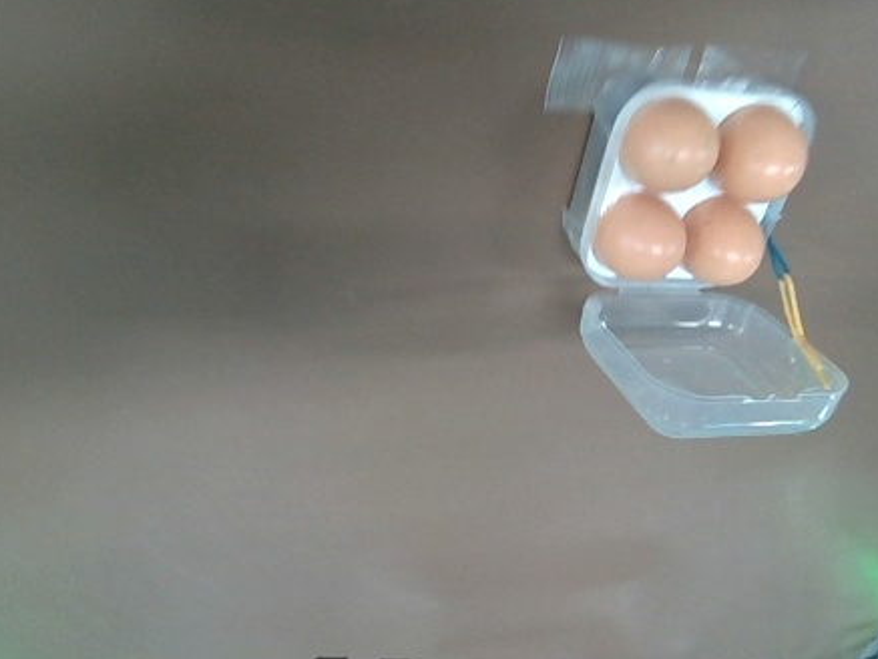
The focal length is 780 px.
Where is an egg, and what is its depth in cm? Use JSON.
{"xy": [672, 137], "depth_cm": 34.7}
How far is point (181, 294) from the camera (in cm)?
39.2
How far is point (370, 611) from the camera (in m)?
0.588
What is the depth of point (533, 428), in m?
0.507
